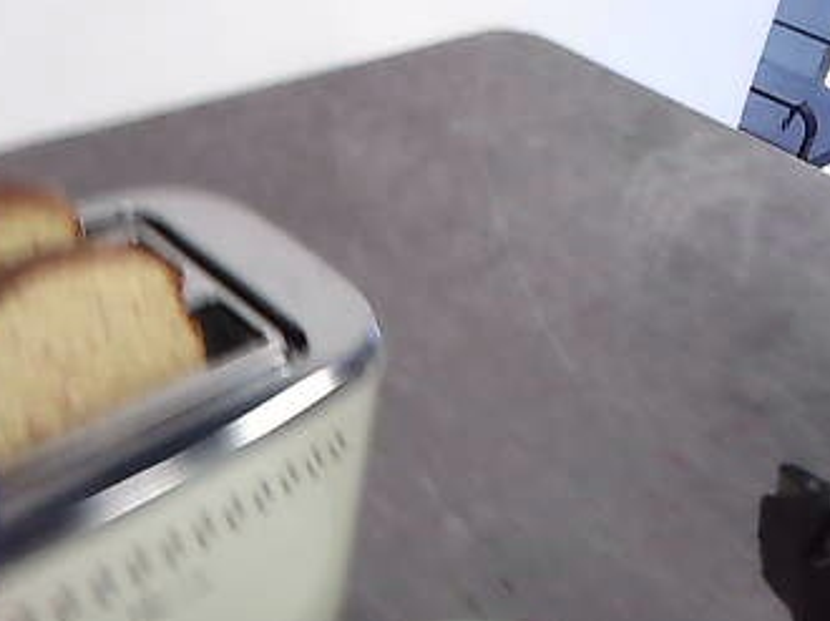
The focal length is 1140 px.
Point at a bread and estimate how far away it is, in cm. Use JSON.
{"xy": [56, 340], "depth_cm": 37.9}
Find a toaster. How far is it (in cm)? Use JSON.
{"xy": [174, 539], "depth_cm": 38.6}
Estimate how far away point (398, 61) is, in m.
1.157
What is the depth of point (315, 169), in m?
0.941
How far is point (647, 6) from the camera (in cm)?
150.6
